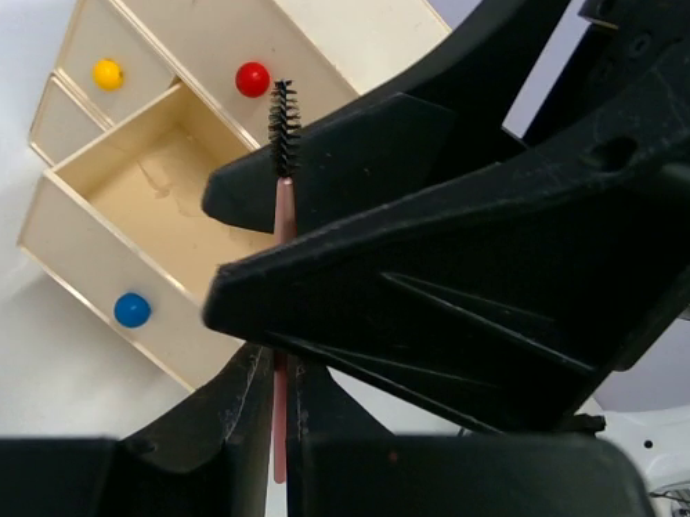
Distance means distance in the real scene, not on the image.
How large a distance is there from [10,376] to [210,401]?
1.002ft

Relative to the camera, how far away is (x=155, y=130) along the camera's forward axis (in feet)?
1.153

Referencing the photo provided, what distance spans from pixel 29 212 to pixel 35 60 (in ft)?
0.857

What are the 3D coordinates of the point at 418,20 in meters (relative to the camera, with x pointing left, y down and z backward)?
(-0.052, -0.170, -0.398)

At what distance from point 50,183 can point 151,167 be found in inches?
4.98

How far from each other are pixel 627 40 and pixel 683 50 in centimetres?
3.8

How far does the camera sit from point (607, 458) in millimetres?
34

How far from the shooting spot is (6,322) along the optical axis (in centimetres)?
33.9

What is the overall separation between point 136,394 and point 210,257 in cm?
11.4

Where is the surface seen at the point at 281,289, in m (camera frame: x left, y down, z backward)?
(0.013, 0.006, -0.105)

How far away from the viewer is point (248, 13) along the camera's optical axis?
0.289 metres

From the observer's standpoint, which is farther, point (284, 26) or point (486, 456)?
point (284, 26)

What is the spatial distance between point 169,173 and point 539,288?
0.314 m

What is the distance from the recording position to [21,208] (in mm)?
383

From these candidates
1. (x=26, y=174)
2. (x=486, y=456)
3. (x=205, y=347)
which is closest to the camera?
(x=486, y=456)

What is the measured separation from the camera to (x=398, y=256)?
10.6cm

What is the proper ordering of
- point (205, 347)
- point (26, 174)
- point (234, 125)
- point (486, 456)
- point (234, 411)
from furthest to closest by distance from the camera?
point (26, 174), point (234, 125), point (205, 347), point (234, 411), point (486, 456)

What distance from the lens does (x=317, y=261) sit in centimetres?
10.3

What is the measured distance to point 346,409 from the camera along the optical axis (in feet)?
0.298

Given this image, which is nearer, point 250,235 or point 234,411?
point 234,411

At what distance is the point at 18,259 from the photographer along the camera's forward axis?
0.364 meters

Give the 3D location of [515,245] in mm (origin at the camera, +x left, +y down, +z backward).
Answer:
(-33, -2, -109)
